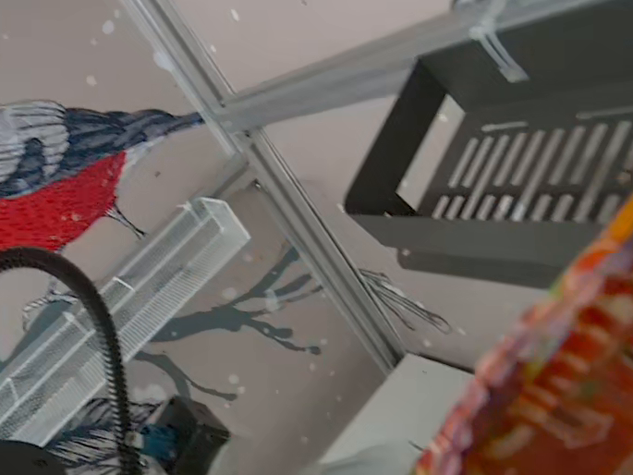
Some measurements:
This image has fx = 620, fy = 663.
> Give me the direct distance from pixel [611, 105] to pixel [361, 298]. I need it in centimetres.
58.0 cm
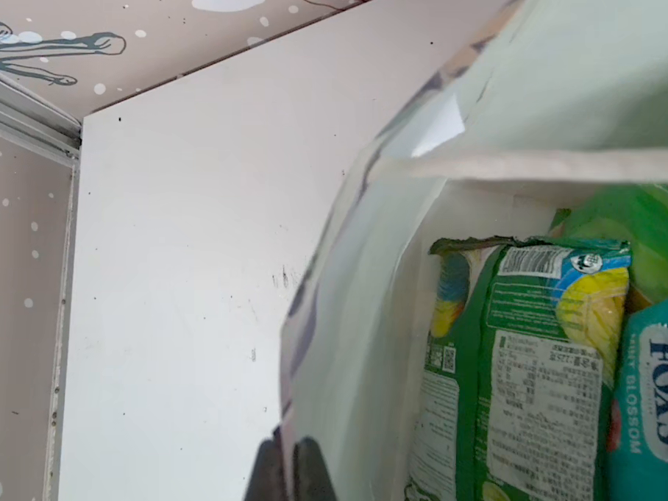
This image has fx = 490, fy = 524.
> Give me the direct distance from pixel [580, 291] to pixel [563, 321]. I need it in centimetres.
1.0 cm
